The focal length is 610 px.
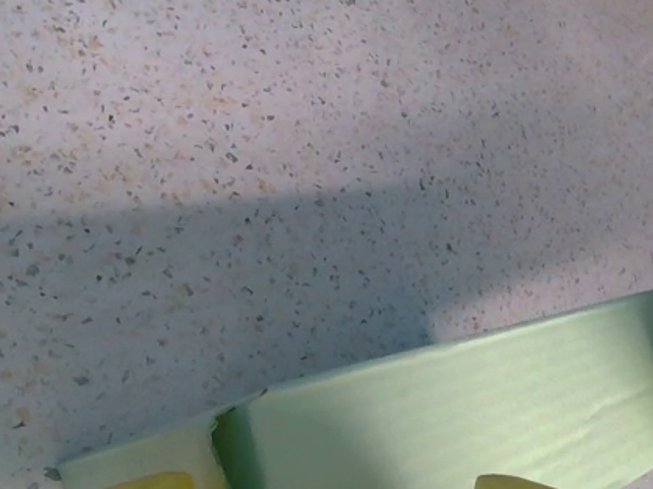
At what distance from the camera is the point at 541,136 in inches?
14.30

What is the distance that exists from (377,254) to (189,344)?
0.308 feet

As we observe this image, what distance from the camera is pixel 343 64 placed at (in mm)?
283

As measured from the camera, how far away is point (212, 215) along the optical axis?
0.217 metres

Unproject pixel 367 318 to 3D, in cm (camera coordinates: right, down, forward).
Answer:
(1.6, 3.0, 24.1)

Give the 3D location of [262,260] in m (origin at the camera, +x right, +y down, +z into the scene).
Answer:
(-0.023, 0.006, 0.223)

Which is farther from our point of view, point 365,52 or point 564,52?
point 564,52

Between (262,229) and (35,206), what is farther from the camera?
(262,229)

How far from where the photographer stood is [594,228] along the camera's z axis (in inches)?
14.38

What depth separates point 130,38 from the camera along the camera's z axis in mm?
222

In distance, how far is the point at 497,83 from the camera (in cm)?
35.5

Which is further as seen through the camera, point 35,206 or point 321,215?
point 321,215

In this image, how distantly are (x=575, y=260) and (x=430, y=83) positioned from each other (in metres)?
0.129

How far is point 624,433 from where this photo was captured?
0.141 meters

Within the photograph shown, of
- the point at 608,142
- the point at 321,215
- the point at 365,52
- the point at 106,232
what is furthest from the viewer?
the point at 608,142

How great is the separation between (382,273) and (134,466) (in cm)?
14.9

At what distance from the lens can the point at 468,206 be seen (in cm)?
30.2

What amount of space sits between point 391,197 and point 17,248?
15.5cm

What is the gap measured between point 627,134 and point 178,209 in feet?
1.144

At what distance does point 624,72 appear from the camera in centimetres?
46.2

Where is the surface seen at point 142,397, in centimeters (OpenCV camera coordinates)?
(-5.6, 4.7, 18.1)

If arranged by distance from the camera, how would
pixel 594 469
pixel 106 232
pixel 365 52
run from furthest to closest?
pixel 365 52 > pixel 106 232 > pixel 594 469

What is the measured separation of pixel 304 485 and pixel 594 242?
0.314 m
